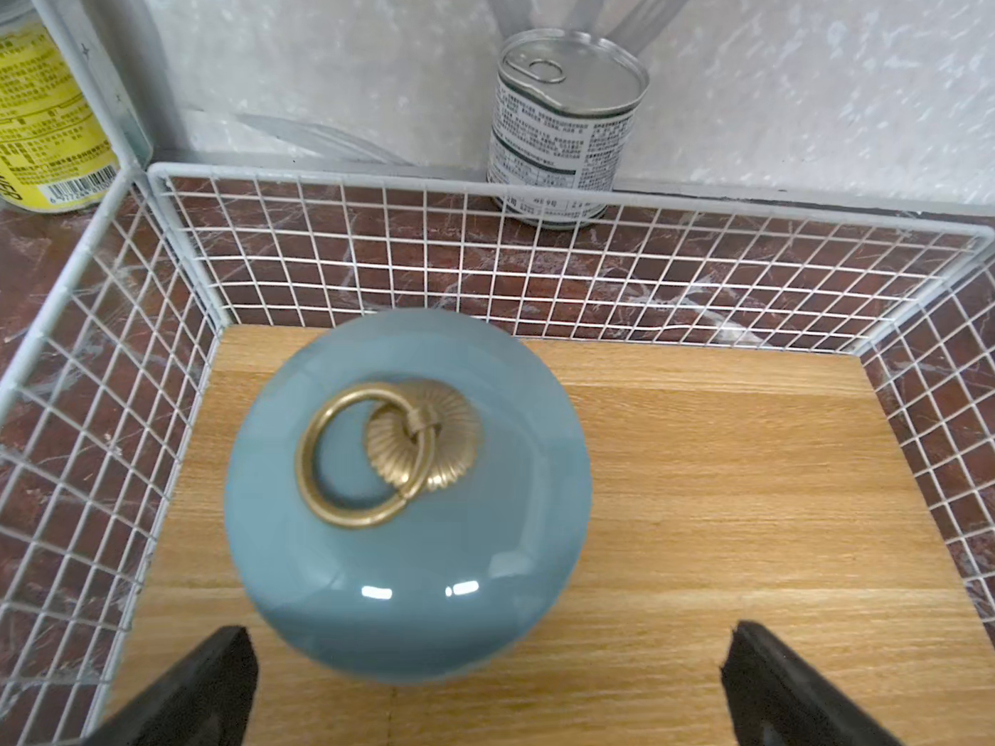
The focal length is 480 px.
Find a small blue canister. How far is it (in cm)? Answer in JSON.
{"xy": [407, 488], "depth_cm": 8.3}
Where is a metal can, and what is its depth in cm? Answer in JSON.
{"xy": [573, 84], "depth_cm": 23.1}
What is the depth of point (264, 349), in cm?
19.8
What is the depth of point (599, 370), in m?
0.209
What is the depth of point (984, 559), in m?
0.199
